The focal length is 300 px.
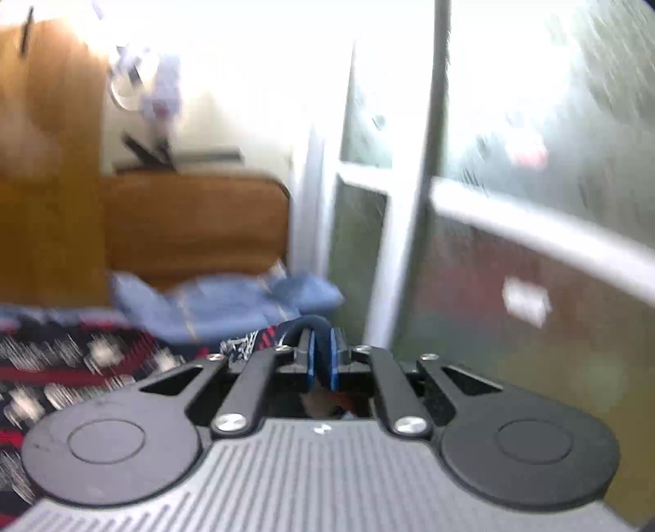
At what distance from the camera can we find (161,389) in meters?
0.070

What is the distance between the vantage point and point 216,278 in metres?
0.472

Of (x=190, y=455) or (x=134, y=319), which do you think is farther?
(x=134, y=319)

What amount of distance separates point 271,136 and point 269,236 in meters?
0.167

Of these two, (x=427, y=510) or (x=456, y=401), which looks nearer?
(x=427, y=510)

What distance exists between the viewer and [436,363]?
0.285 feet

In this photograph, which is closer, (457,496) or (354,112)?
(457,496)

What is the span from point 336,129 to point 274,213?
17.6 cm

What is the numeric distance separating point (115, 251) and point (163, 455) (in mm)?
465

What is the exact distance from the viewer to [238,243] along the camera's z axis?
18.75 inches

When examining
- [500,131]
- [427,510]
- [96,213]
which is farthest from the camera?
[96,213]

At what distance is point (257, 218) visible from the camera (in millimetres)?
480

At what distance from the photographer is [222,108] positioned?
407mm

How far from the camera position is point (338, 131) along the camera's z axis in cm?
47.4

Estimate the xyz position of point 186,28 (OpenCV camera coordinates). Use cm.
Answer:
(-23.0, -38.2, 32.4)

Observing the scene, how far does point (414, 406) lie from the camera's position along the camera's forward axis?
6.4 cm

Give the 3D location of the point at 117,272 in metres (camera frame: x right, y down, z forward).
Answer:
(-0.339, 0.004, 0.395)

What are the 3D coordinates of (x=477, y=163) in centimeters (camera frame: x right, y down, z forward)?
(13.6, -9.9, 24.8)

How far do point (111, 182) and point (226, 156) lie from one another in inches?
7.53

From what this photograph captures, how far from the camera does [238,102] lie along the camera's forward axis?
0.414m

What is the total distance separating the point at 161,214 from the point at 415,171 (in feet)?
1.209

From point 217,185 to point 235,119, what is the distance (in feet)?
0.363

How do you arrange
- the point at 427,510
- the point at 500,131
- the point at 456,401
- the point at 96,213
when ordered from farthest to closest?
the point at 96,213
the point at 500,131
the point at 456,401
the point at 427,510
